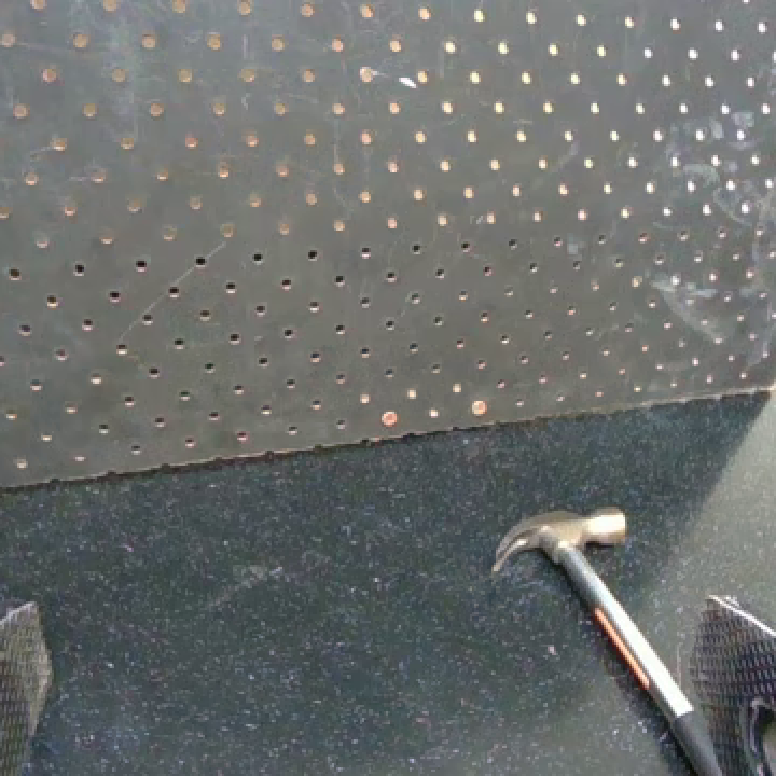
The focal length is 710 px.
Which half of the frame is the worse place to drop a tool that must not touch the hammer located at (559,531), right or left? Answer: right
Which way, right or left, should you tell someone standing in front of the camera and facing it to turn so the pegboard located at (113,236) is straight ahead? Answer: right
